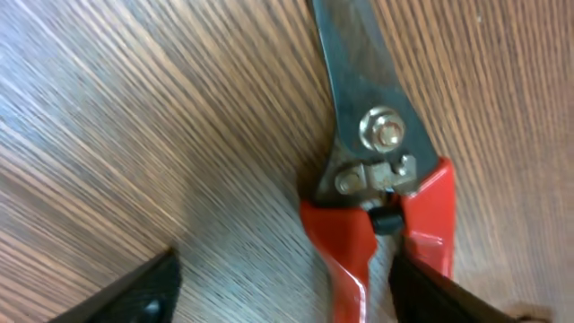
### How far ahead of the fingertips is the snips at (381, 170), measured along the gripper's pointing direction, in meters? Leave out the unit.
0.011

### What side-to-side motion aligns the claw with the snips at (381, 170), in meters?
0.031 to the right

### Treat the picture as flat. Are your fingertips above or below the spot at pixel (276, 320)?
above

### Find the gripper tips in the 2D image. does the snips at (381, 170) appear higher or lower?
higher

